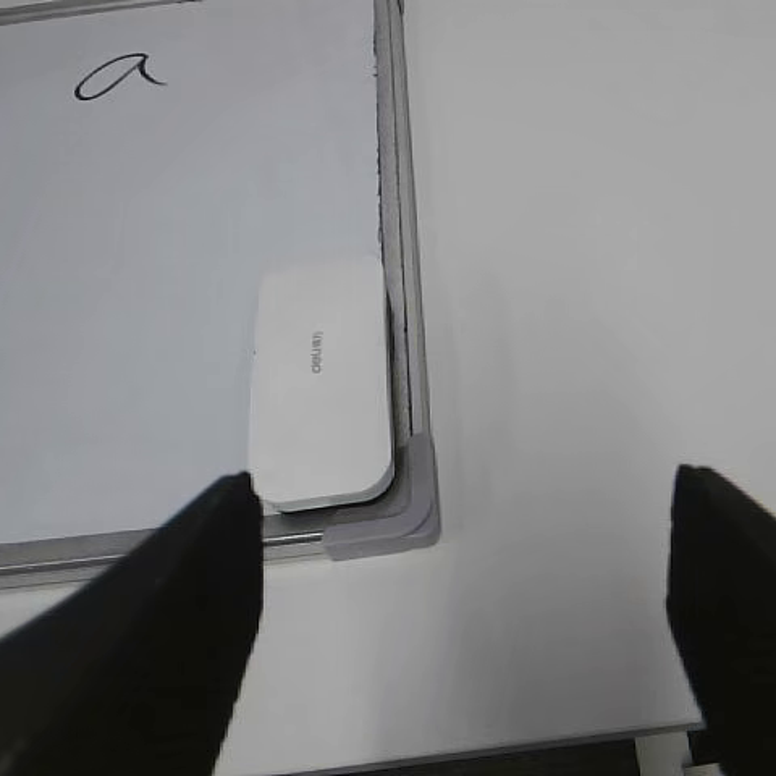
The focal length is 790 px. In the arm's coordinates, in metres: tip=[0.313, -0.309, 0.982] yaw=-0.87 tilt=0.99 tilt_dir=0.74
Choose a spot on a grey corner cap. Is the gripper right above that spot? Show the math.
Grey corner cap: pixel (406, 524)
Spot straight below the gripper: (488, 727)
Offset right in the image: about -0.032 m
Offset up in the image: about 0.077 m
Image right, in the arm's axes = (cos(yaw), sin(yaw)) = (cos(-0.87), sin(-0.87)) = (0.645, -0.764)
Image up, in the arm's axes = (-sin(yaw), cos(yaw)) = (0.764, 0.645)
Move = offset right * image right + offset up * image up = -0.032 * (0.645, -0.764) + 0.077 * (0.764, 0.645) = (0.038, 0.074) m
Target = tip + move = (0.313, -0.309) + (0.038, 0.074) = (0.351, -0.235) m
Distance to move = sqrt(0.038^2 + 0.074^2) = 0.083 m
Lined up (within 0.02 m)? 0.083 >= 0.02, so no
